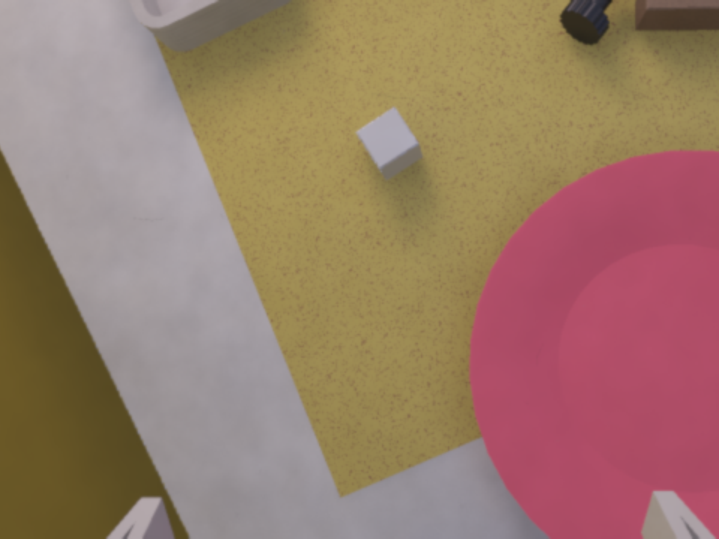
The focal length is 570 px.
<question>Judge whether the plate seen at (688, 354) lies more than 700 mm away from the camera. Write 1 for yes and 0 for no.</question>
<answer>0</answer>
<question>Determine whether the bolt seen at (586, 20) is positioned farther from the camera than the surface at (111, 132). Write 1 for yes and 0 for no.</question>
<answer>0</answer>
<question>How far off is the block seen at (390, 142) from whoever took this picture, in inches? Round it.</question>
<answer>13 in</answer>
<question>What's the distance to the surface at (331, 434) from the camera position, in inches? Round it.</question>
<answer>14 in</answer>
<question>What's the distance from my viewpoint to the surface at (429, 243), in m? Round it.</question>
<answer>0.36 m</answer>
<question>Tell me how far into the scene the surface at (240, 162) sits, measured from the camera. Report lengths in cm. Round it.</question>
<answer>39 cm</answer>
